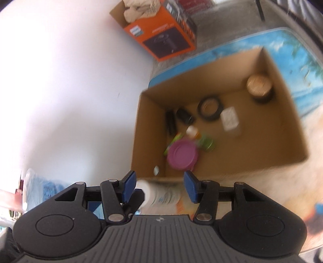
Of the two, the pink round lid at (182, 154) and the white cylindrical container at (159, 194), which one is farther back?
1: the pink round lid
2: the white cylindrical container
-> 1
Give the 3D distance separating the white cap at (192, 131) and the open brown cardboard box at (153, 129).
1: 13.0 centimeters
2: 22.1 centimeters
3: 7.7 centimeters
-> 1
Given the white flat charger at (230, 119) and the open brown cardboard box at (153, 129), return the one closer to the camera.
1: the open brown cardboard box
2: the white flat charger
-> 2
In this image, is the gold ribbed jar at (259, 86) over 20 centimeters away from the camera?
1: Yes
2: No
-> 1
the depth at the white cap at (192, 131)?
1: 5.5 centimeters
2: 11.8 centimeters
3: 54.7 centimeters
4: 25.4 centimeters
-> 4
